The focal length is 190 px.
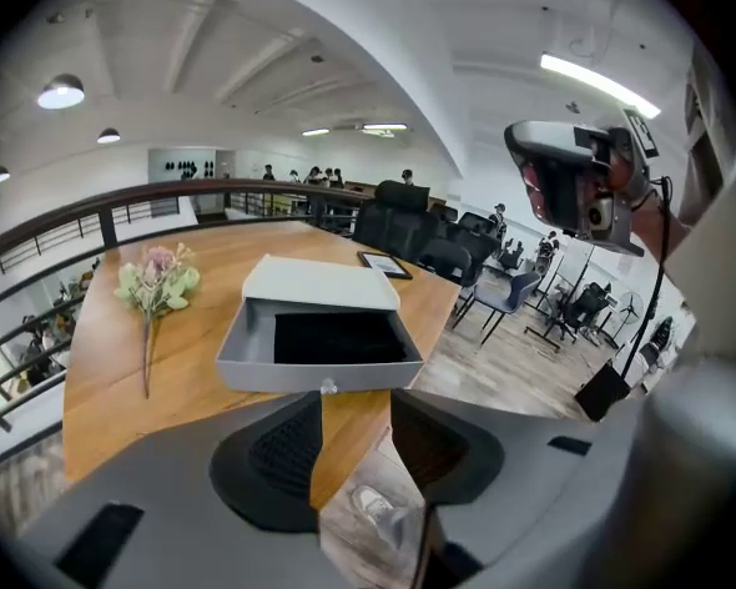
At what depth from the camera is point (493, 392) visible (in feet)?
3.90

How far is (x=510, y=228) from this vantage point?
411.6cm

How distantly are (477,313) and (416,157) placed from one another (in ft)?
15.01

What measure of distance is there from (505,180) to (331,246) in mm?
5313

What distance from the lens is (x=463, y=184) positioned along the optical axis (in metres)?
4.24

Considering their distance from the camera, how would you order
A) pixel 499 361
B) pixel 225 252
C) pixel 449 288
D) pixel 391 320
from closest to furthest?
pixel 391 320 → pixel 225 252 → pixel 449 288 → pixel 499 361

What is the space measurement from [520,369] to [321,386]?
2.05 metres

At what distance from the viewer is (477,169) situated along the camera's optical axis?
3.92 m

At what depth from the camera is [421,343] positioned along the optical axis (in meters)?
0.35

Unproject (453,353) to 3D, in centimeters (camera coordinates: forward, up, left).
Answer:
(149.6, -50.3, -73.3)

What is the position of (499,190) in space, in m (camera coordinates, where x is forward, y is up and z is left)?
(3.866, 2.616, -3.303)

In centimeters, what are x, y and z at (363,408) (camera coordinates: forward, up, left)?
(21.1, -14.2, 0.5)

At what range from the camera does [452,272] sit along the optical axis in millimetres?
1844

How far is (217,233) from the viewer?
61.4cm

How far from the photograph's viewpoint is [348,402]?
215 mm

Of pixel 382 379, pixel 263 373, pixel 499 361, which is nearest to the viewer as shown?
pixel 263 373

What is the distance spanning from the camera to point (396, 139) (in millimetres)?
4427

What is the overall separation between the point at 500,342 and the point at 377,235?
5.791 feet

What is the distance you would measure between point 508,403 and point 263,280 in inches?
67.09

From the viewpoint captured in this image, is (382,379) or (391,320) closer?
(382,379)

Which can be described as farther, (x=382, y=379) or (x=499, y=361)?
(x=499, y=361)

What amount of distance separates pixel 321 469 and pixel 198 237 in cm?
82.4

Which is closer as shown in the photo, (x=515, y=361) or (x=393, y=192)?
(x=393, y=192)
